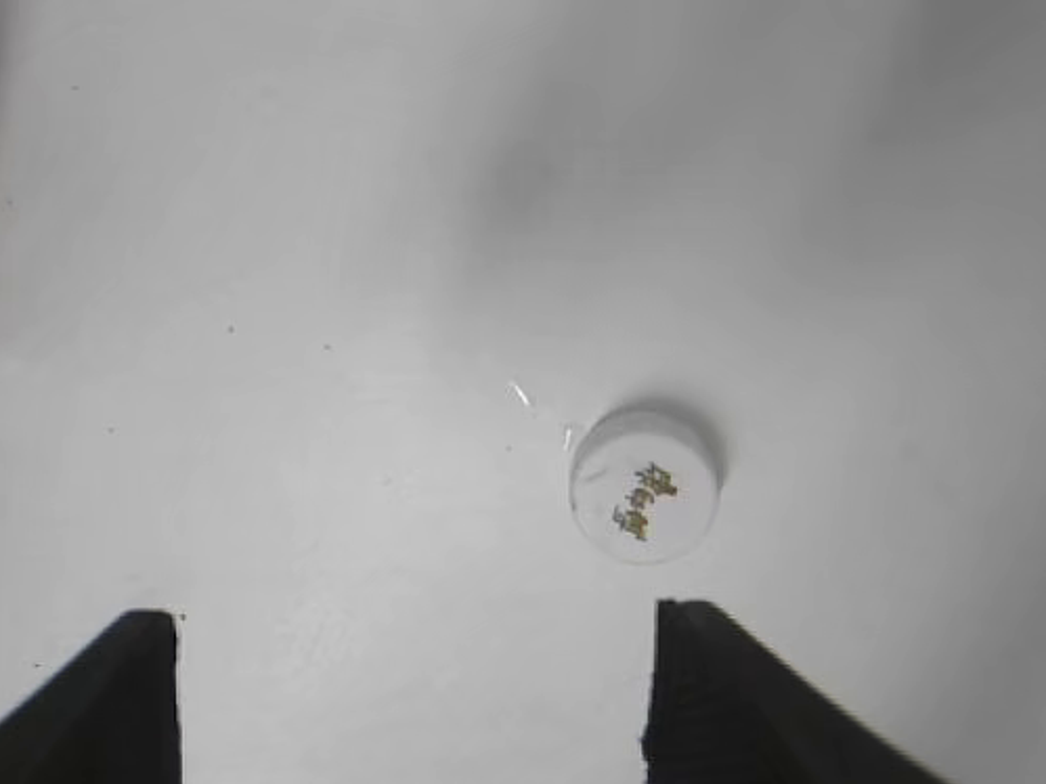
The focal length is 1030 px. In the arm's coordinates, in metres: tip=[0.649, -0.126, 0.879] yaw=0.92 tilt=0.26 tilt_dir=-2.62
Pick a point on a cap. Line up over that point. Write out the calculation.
Cap: at (646, 489)
Spot straight below the gripper: (522, 435)
Gap right in the picture ~ 0.026 m
Gap up in the picture ~ -0.006 m
Picture right, in the arm's axes = (cos(yaw), sin(yaw)) = (cos(0.92), sin(0.92)) = (0.606, 0.796)
Picture up, in the arm's axes = (-sin(yaw), cos(yaw)) = (-0.796, 0.606)
Move = gap right * picture right + gap up * picture up = 0.026 * (0.606, 0.796) + (-0.006) * (-0.796, 0.606) = (0.021, 0.017) m
Goal = tip + move = (0.649, -0.126) + (0.021, 0.017) = (0.670, -0.109) m
Length of the move = sqrt(0.021**2 + 0.017**2) = 0.027 m
Lined up before moving (within 0.02 m)? 0.027 >= 0.02, so no
